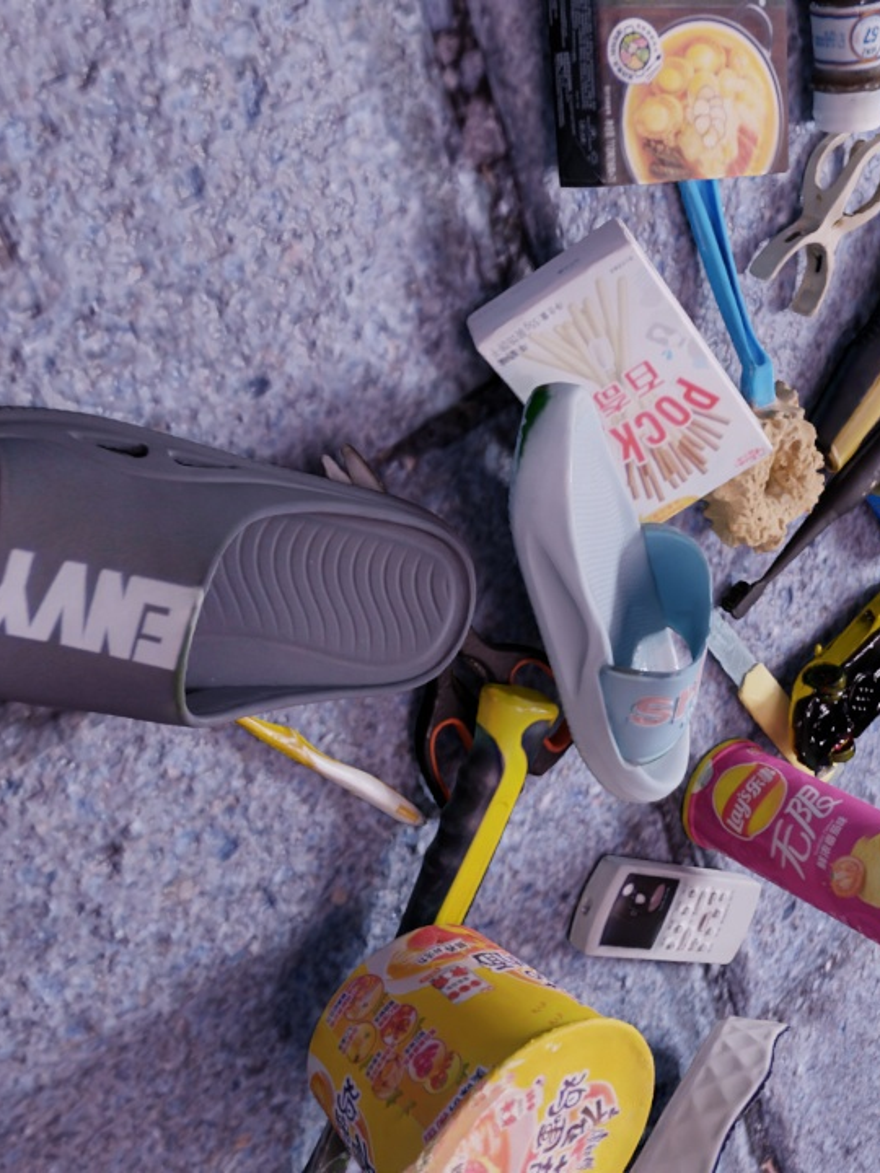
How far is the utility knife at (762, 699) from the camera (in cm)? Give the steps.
Edges: (707, 641), (806, 768)
Physical span across the view ~ 9.9 cm
Apparent span = sqrt((806 - 707)**2 + (768 - 641)**2) = 161 px
Focal length ~ 1500 px
Distance = focal length * physical span / apparent span = 1500 * 9.9 / 161 = 92.2 cm
